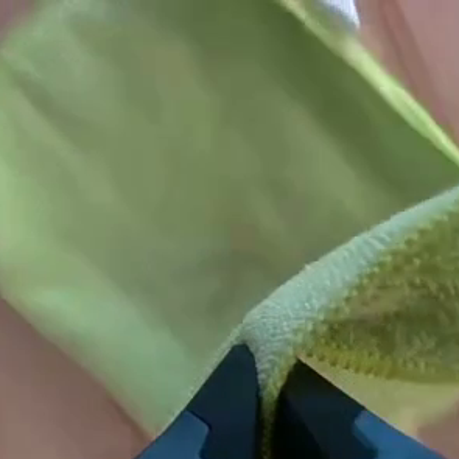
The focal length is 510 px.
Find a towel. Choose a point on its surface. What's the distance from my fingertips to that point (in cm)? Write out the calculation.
Where the fingertips would meet: pixel (260, 368), depth ~ 10.9 cm
Towel: pixel (203, 193), depth ~ 16.7 cm
Ahead = object depth - fingertip depth = 16.7 - 10.9 = 5.8 cm
Right of the fingertips ~ -1.3 cm
Down from the fingertips ~ -4.8 cm
Total distance = sqrt(ahead**2 + right**2 + down**2) = sqrt(5.8**2 + (-1.3)**2 + (-4.8)**2) = 7.6 cm
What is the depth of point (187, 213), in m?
0.169
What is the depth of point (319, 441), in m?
0.065
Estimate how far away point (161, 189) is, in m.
0.168
